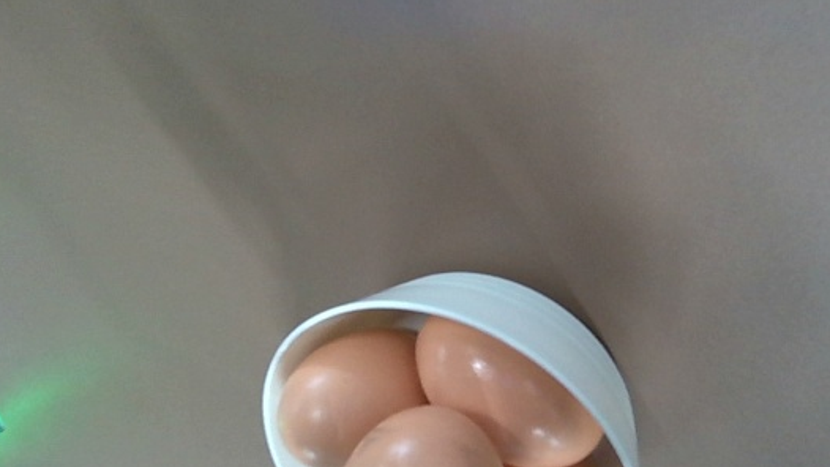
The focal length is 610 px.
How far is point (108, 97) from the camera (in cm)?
22.3
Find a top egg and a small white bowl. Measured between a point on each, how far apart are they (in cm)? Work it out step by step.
Top egg: at (474, 374), depth ≈ 16.5 cm
Small white bowl: at (494, 306), depth ≈ 16.4 cm
Gap across the image ≈ 1.9 cm
Depth gap = 16.5 - 16.4 = 0.1 cm
Distance = √(gap across the image² + depth gap²) = √(1.9² + 0.1²) = 1.9 cm
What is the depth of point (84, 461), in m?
0.359
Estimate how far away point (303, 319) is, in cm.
23.4
